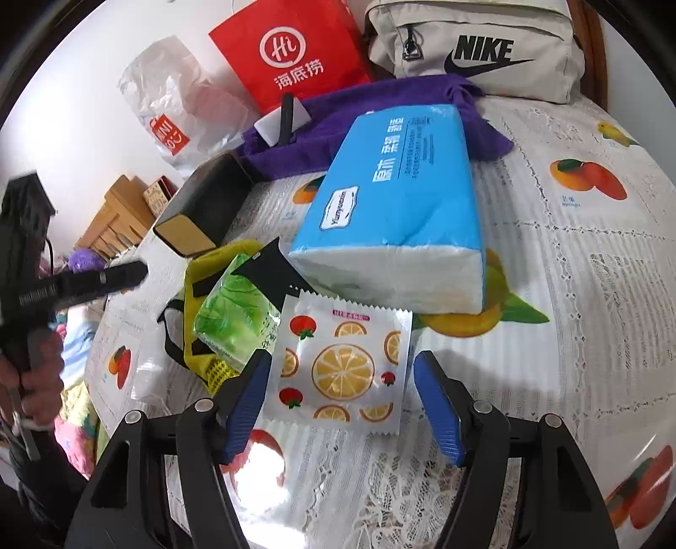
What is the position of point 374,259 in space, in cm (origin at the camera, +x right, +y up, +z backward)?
(1.3, 1.2, -10.6)

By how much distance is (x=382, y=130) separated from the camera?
0.491ft

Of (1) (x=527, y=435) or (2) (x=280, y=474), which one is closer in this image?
(1) (x=527, y=435)

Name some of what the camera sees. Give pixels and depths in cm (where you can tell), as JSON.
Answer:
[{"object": "citrus-print sachet", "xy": [342, 362], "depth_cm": 11.9}, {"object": "yellow mesh bag", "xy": [203, 270]}, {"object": "worktop", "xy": [592, 295]}]

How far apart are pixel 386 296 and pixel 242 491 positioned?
0.146m

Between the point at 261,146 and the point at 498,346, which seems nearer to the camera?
the point at 498,346

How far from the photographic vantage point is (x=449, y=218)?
96 millimetres

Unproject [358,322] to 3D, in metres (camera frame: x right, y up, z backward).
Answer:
(0.007, -0.017, -0.127)

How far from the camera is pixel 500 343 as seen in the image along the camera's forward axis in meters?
0.112

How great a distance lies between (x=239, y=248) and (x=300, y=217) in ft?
0.275

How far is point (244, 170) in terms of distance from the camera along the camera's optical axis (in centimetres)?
29.5

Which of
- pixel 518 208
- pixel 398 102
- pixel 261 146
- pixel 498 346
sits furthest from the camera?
pixel 261 146

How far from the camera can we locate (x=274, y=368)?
11.6 centimetres

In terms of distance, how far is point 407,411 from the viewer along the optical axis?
0.113 meters

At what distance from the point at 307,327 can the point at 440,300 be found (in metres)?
0.066

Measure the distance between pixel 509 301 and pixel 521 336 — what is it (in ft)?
0.071

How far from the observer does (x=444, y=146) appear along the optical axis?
119 mm

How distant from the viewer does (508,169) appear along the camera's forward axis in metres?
0.170
